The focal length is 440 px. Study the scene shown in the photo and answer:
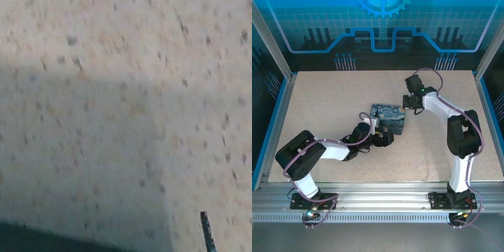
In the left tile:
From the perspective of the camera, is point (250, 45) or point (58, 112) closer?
point (250, 45)

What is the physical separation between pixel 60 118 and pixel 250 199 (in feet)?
0.278

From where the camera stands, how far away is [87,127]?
0.619 ft

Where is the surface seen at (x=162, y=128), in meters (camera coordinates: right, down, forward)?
(0.015, 0.001, 0.179)

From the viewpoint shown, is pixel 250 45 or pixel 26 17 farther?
pixel 26 17

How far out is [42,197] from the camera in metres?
0.192

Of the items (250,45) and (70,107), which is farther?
(70,107)

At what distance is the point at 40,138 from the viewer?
19.4 centimetres

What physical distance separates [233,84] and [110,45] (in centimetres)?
5.4

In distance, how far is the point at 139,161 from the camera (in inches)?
7.14

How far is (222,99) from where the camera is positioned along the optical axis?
6.82 inches

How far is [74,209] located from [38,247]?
0.026 meters

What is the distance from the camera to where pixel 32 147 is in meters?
0.195

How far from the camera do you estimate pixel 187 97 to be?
0.177 m

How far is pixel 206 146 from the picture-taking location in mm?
174

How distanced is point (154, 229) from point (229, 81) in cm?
6.6

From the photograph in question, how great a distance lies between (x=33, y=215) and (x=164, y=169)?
5.8 cm

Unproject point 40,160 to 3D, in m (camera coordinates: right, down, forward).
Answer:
(-0.034, 0.014, 0.193)

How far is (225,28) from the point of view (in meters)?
0.174

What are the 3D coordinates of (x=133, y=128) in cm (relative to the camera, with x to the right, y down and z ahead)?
(0.3, 0.1, 18.3)

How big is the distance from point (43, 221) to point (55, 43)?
7.4 centimetres
